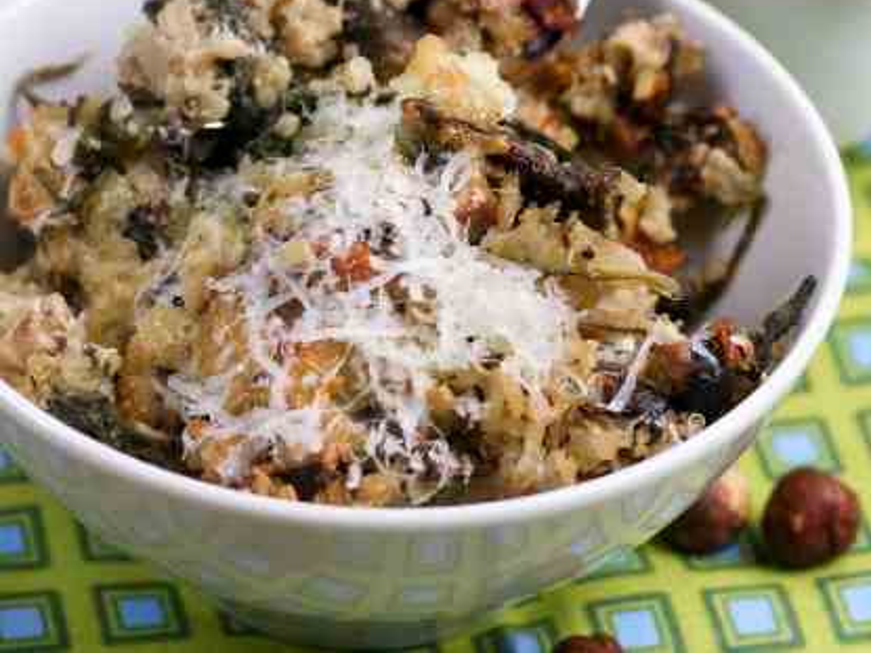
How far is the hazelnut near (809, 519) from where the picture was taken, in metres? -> 0.458 metres
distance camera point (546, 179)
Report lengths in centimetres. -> 41.4 centimetres
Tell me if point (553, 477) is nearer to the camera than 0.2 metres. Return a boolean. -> false
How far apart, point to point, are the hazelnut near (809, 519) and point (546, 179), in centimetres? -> 7.7 centimetres
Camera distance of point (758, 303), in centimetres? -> 44.8 centimetres
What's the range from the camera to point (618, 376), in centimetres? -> 40.4 centimetres
